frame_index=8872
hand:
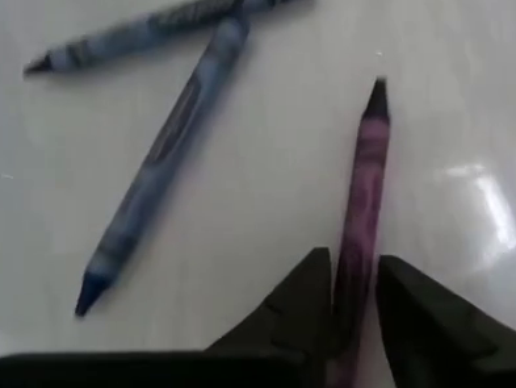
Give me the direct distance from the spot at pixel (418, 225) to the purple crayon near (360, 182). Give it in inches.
0.6 inches.

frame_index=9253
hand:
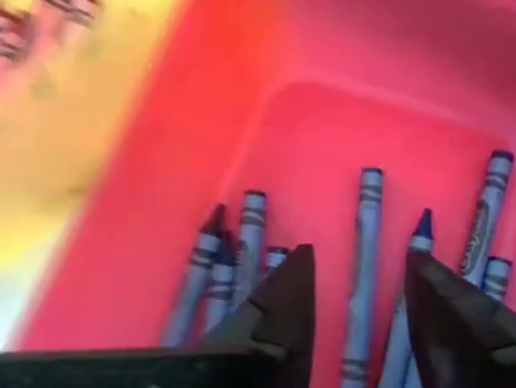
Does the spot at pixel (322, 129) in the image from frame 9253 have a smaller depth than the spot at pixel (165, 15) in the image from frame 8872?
No.

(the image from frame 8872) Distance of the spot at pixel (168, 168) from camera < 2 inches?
No.

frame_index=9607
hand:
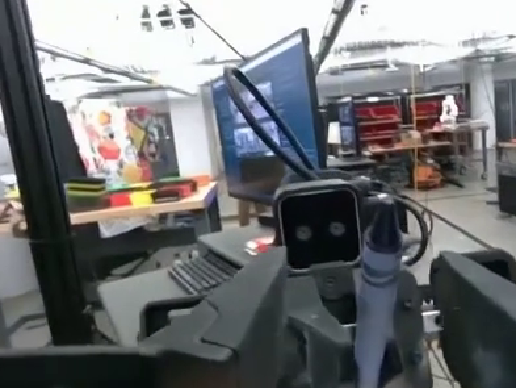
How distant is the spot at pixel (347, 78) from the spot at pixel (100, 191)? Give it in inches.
136.1 inches.

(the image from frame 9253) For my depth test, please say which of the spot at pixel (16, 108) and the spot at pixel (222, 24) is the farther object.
The spot at pixel (16, 108).

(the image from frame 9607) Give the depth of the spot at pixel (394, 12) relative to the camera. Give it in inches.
182.1 inches.

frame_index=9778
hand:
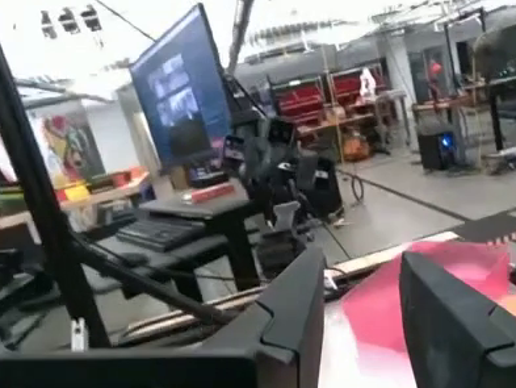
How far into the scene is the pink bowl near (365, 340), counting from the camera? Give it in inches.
24.6 inches.

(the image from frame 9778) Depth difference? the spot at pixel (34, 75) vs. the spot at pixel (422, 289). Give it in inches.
180.7 inches.

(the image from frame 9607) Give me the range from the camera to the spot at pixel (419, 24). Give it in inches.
182.0 inches.

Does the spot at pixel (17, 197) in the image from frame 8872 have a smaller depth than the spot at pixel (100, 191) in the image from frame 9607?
Yes.

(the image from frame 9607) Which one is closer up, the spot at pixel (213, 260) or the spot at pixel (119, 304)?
The spot at pixel (119, 304).

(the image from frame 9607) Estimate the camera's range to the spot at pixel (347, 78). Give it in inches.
195.5 inches.

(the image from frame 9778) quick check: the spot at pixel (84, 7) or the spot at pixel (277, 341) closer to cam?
The spot at pixel (277, 341).

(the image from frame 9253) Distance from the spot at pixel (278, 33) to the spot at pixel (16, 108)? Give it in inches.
4.3 inches.

